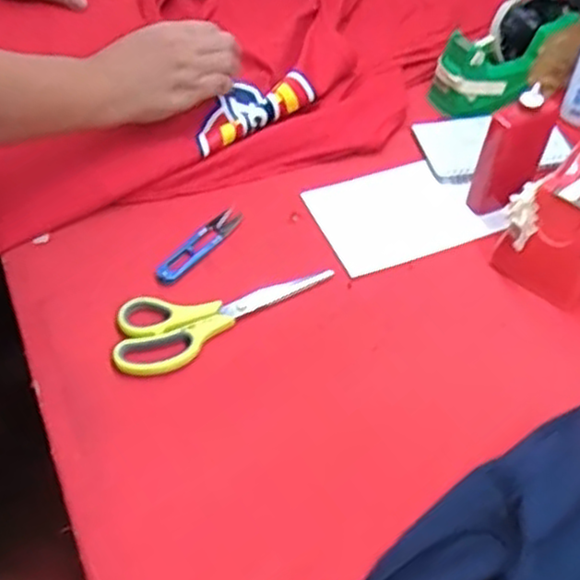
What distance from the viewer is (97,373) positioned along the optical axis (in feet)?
1.767

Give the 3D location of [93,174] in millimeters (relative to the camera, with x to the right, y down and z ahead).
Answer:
(-175, -102, 634)

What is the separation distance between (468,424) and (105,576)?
271 millimetres

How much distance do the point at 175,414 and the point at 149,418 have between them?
19 mm

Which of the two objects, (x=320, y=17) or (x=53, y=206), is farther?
(x=320, y=17)

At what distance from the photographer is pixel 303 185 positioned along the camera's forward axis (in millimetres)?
677

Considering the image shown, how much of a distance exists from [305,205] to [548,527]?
0.345 metres

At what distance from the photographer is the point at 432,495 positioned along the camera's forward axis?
0.489 m

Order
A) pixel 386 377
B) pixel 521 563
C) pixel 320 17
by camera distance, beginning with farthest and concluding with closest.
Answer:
pixel 320 17, pixel 386 377, pixel 521 563

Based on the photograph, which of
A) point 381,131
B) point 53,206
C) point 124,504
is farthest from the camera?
point 381,131

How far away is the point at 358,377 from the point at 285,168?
23.9 cm

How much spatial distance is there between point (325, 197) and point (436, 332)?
0.170 m

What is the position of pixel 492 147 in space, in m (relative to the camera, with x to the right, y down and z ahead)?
(0.168, -0.118, 0.615)

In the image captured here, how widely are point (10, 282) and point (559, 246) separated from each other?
440 millimetres

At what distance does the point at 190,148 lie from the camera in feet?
2.195

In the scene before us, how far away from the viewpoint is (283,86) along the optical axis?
71.0 cm

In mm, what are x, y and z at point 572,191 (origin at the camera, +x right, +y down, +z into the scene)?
(209, -73, 552)

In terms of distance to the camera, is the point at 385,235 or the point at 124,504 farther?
the point at 385,235

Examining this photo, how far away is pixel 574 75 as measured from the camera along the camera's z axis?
71.8cm

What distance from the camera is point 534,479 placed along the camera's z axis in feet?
1.535

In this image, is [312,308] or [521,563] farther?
[312,308]

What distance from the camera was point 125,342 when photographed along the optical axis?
0.547 m

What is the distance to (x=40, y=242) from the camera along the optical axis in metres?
0.626
